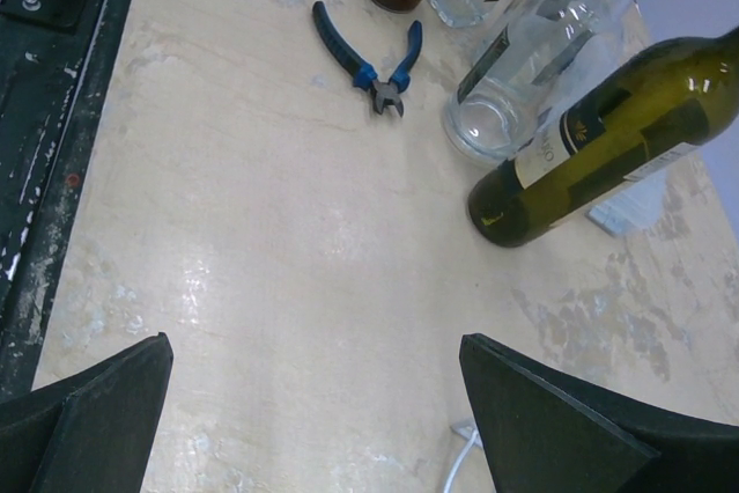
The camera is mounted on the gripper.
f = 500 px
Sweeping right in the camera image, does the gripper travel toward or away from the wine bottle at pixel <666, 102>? toward
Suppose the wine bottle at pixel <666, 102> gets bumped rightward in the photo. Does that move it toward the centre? no
